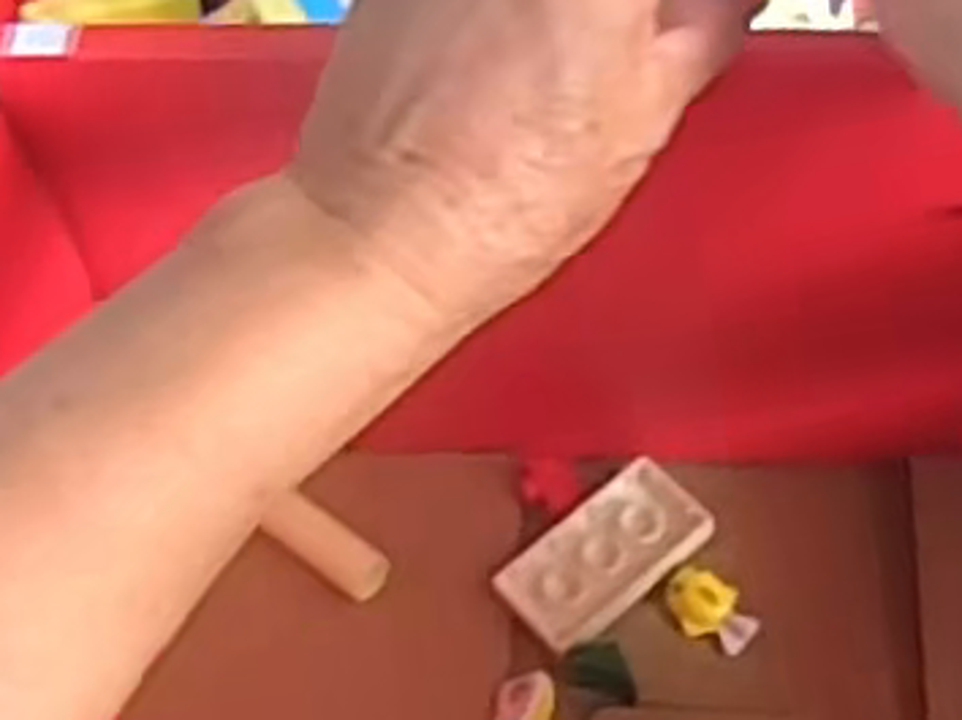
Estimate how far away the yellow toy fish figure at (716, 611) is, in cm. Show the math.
Edges: (666, 581), (751, 645)
Physical size ≈ 3.2 cm
Size in the image = √((751 - 666)² + (645 - 581)²) = 106 px
Focal length ≈ 1690 px
Depth = focal length × physical size / size in the image = 1690 × 3.2 / 106 = 51.0 cm
